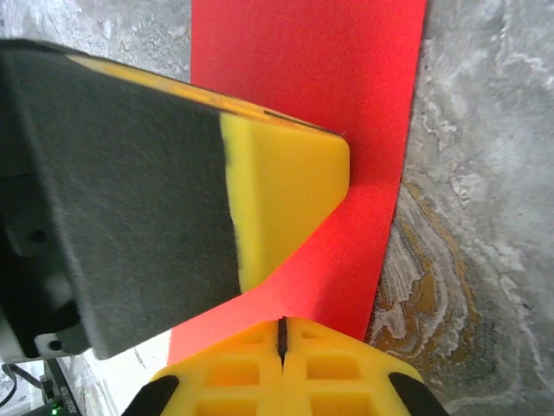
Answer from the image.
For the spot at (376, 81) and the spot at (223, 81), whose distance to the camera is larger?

spot at (223, 81)

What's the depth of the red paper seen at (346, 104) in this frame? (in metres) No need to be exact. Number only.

0.09

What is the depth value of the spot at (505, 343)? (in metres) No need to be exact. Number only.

0.07

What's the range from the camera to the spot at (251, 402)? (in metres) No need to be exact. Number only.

0.06

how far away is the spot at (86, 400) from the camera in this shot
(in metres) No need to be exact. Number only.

0.34

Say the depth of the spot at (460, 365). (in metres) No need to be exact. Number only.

0.08

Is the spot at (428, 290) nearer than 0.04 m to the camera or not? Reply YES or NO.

NO.

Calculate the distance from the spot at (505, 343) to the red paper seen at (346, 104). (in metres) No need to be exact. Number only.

0.06

